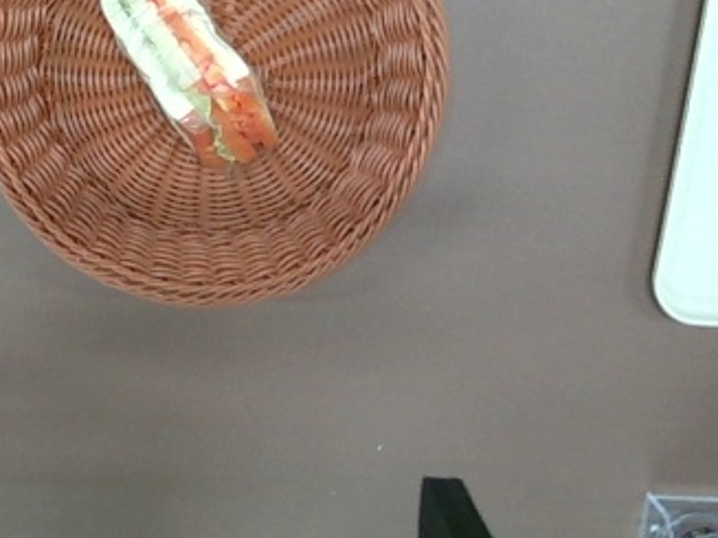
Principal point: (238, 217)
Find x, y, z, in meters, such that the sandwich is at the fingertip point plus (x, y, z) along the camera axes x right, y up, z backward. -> (-0.015, 0.138, -0.295)
